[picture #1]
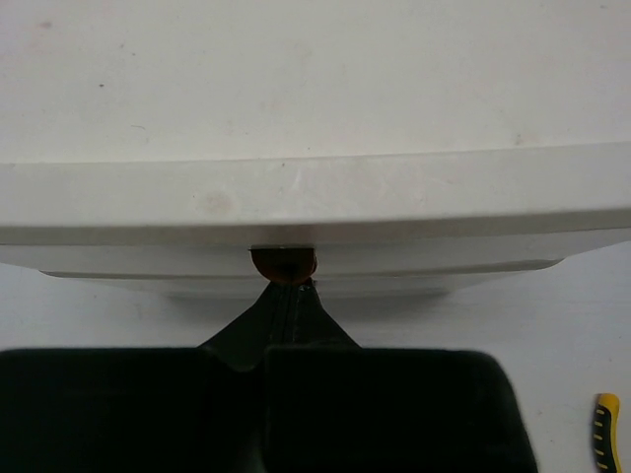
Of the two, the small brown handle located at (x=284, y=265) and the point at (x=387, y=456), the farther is the small brown handle located at (x=284, y=265).
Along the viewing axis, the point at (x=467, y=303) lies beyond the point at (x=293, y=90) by 8.7 inches.
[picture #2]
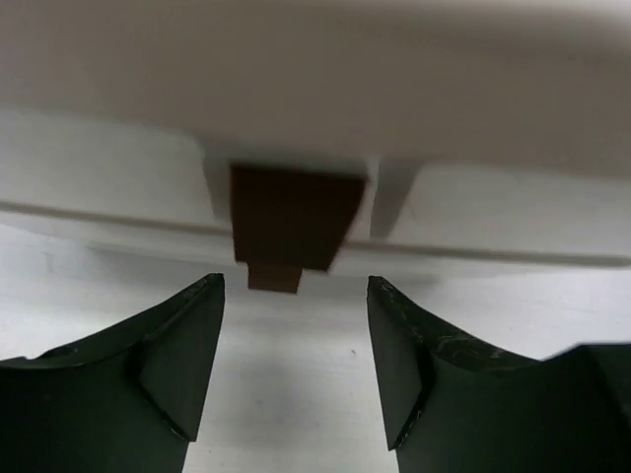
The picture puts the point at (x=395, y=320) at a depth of 3.8 inches.
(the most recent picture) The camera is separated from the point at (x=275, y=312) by 10.3 inches.
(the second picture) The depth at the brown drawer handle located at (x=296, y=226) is 2.8 inches.
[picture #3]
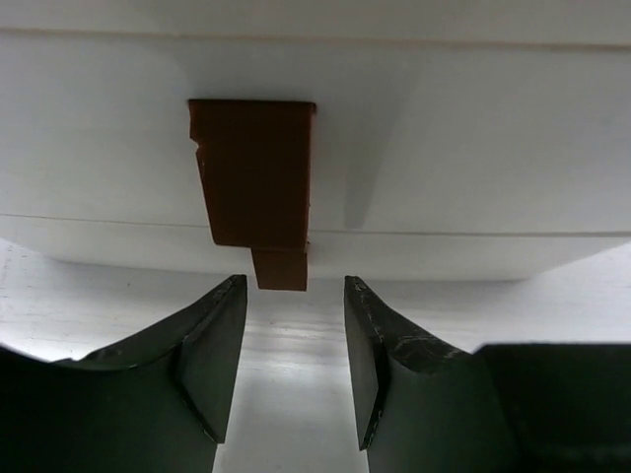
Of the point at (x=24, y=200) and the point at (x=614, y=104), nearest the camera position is the point at (x=614, y=104).
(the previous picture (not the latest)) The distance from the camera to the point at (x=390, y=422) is 4.2 inches.
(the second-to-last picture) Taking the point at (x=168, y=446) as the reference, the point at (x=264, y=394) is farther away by 6.4 inches.
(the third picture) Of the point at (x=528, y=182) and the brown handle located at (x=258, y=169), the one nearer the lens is the brown handle located at (x=258, y=169).
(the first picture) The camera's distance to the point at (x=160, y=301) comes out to 13.1 inches.
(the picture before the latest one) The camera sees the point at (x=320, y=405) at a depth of 10.1 inches.
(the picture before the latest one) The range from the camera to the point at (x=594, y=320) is 11.3 inches.
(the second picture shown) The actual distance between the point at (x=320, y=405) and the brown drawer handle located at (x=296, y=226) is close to 8.6 inches.
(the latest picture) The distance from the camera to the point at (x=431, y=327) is 7.3 inches.
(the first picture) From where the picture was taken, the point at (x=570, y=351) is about 12.3 inches away.
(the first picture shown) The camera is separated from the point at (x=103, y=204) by 3.5 inches.
